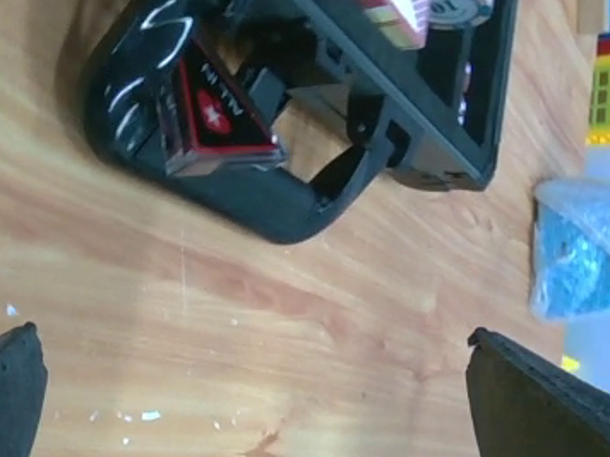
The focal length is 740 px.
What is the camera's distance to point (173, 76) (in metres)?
0.212

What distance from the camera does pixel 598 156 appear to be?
2.855 ft

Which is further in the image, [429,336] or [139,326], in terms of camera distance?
[429,336]

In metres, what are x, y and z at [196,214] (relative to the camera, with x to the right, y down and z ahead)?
(-0.040, -0.005, 0.269)

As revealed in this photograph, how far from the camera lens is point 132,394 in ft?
0.799

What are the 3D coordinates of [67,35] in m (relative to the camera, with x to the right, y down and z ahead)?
(-0.071, -0.057, 0.218)

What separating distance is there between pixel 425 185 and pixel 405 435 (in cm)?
15.0

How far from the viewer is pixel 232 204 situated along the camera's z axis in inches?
10.07

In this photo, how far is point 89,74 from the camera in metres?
0.199

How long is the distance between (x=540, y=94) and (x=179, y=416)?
0.484 meters

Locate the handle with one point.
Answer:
(242, 178)

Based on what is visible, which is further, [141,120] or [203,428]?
[203,428]

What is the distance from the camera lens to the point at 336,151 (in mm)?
354

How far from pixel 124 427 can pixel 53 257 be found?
2.53 inches

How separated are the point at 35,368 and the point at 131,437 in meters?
0.112

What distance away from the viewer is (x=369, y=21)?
26.6 centimetres

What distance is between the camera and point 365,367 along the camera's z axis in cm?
38.6
